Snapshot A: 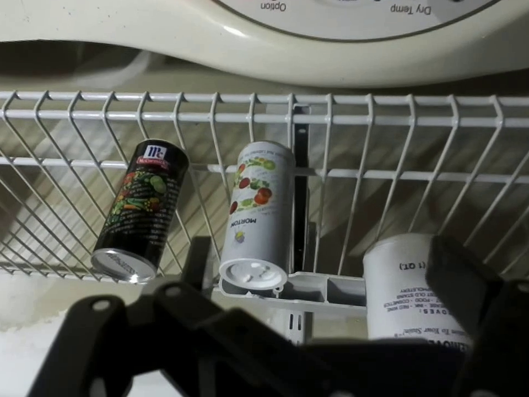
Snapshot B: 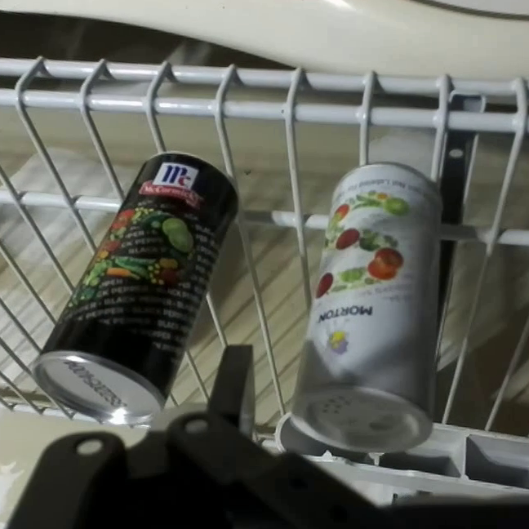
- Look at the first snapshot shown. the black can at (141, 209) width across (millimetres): 38
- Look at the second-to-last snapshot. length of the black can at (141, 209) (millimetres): 98
